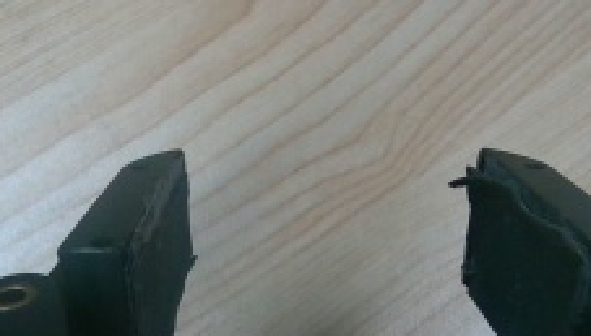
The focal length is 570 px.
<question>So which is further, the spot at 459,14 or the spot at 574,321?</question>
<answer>The spot at 459,14 is further away.</answer>
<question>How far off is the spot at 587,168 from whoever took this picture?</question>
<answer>Estimated at 16.0 cm.</answer>
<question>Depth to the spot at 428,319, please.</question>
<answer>The camera is 14.0 cm from the spot at 428,319.</answer>
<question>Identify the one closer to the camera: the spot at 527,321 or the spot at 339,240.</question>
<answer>That's the spot at 527,321.</answer>
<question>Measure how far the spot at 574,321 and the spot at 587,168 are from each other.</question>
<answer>That's roughly 9.8 cm.</answer>
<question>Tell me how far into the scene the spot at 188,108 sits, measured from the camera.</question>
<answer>It's about 16.3 cm away.</answer>
